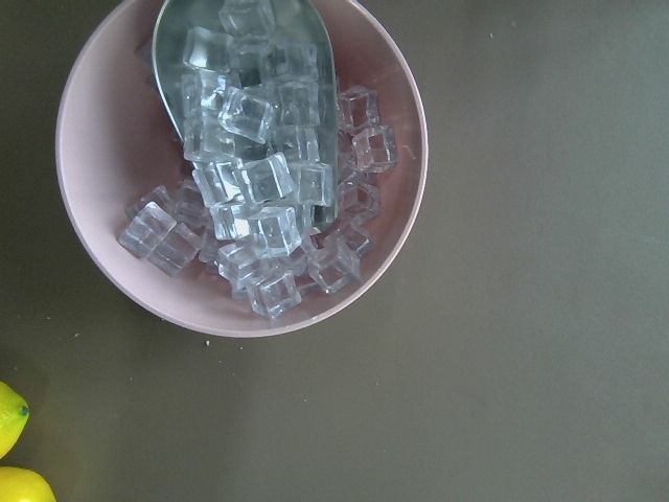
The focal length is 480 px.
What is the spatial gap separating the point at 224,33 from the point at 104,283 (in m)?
0.206

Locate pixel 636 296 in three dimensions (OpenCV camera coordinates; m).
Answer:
(0.223, 0.035, 0.356)

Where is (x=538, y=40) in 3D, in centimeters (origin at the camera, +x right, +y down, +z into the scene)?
(14.8, -15.1, 34.8)

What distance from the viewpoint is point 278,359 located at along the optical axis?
362 mm

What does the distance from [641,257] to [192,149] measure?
1.060 ft

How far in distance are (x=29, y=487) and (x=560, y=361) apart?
1.282 ft

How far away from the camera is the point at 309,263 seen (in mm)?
287

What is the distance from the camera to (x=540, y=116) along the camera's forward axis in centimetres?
35.0

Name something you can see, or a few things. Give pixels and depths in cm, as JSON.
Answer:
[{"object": "pink bowl", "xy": [90, 240], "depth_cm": 26.5}]

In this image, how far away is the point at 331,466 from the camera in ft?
1.200

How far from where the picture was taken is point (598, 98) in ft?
1.146

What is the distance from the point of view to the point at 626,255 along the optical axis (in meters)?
0.355

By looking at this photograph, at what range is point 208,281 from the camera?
1.045 ft

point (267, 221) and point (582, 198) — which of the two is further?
point (582, 198)

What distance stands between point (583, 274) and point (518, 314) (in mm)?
56

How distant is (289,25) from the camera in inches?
10.25

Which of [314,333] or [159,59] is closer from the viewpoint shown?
[159,59]

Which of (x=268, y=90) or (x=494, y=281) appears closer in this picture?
(x=268, y=90)
